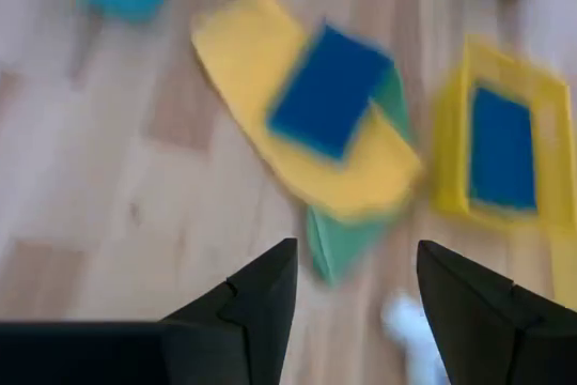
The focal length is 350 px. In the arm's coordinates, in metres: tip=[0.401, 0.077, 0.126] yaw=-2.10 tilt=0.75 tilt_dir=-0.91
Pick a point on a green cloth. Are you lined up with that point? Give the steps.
Green cloth: at (339, 240)
Spot straight below the gripper: (273, 284)
Gap right in the image ≈ 0.041 m
Gap up in the image ≈ 0.030 m
Image right, in the arm's axes = (cos(yaw), sin(yaw)) = (cos(-2.10), sin(-2.10)) = (-0.505, -0.863)
Image up, in the arm's axes = (-sin(yaw), cos(yaw)) = (0.863, -0.505)
Move = gap right * image right + gap up * image up = 0.041 * (-0.505, -0.863) + 0.030 * (0.863, -0.505) = (0.005, -0.051) m
New position = tip + move = (0.401, 0.077) + (0.005, -0.051) = (0.406, 0.026) m
Length of the move = sqrt(0.005^2 + (-0.051)^2) = 0.051 m
Lined up (within 0.02 m)? 0.051 >= 0.02, so no
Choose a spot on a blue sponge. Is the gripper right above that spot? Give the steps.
Blue sponge: at (343, 68)
Spot straight below the gripper: (273, 284)
Gap right in the image ≈ 0.039 m
Gap up in the image ≈ 0.161 m
Image right, in the arm's axes = (cos(yaw), sin(yaw)) = (cos(-2.10), sin(-2.10)) = (-0.505, -0.863)
Image up, in the arm's axes = (-sin(yaw), cos(yaw)) = (0.863, -0.505)
Move = gap right * image right + gap up * image up = 0.039 * (-0.505, -0.863) + 0.161 * (0.863, -0.505) = (0.119, -0.115) m
New position = tip + move = (0.401, 0.077) + (0.119, -0.115) = (0.520, -0.038) m
Length of the move = sqrt(0.119^2 + (-0.115)^2) = 0.165 m
Lined up (within 0.02 m)? 0.165 >= 0.02, so no
